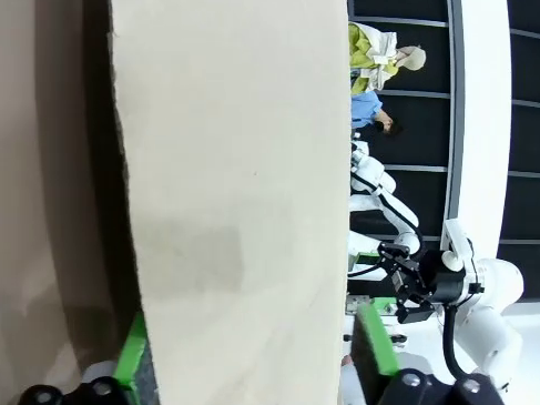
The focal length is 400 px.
Work out whether pixel <172, 273> or pixel <276, 336> is the more distant one.
Answer: pixel <276, 336>
Please report how much more distance separates the camera from pixel <525, 12> than from pixel <103, 312>. Use meters. Digits only.
Answer: 3.694
Estimate depth: pixel <490, 240>. Use meters. Digits only.
Answer: 4.531
Now find how far pixel <490, 240> is from pixel <276, 336>. Use meters. Digits only.
Answer: 5.183
